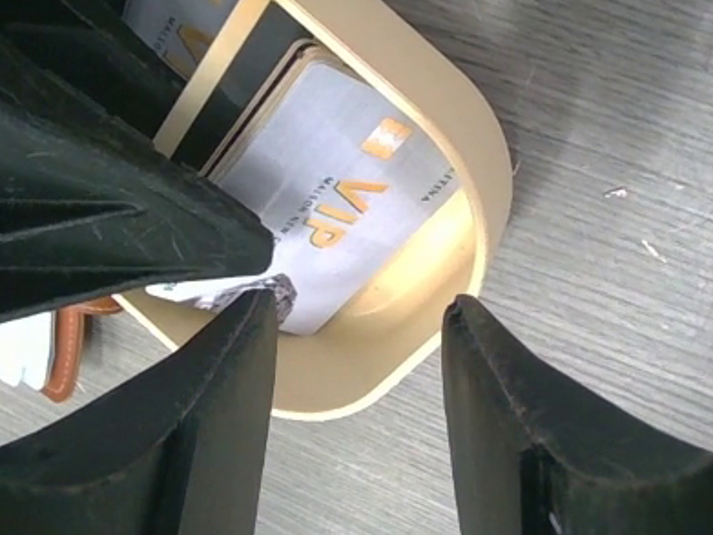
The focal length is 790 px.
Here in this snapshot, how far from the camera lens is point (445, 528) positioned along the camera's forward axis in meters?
0.272

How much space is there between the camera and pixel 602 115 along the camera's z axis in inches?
7.41

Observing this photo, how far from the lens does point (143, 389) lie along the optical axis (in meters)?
0.097

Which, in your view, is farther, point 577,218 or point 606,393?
point 606,393

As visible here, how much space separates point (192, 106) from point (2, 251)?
0.052 meters

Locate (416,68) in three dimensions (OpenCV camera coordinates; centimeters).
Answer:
(1.3, -4.4, 17.1)

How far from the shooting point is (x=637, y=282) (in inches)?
8.09

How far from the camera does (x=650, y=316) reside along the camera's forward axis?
0.684 feet

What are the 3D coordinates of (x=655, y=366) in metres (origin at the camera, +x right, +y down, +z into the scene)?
(0.081, 0.026, 0.214)

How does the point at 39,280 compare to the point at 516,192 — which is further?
the point at 516,192

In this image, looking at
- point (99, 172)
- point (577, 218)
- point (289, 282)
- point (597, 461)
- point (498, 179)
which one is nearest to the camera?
point (597, 461)

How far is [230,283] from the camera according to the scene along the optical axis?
0.716 feet

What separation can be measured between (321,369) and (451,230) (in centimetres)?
5.3

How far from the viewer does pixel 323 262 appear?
218 mm

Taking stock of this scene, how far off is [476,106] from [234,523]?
4.40 inches

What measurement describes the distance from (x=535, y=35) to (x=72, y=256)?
0.389 ft

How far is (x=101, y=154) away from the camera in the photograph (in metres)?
0.154

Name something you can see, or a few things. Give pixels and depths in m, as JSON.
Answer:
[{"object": "grey VIP card", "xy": [336, 178], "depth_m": 0.200}]
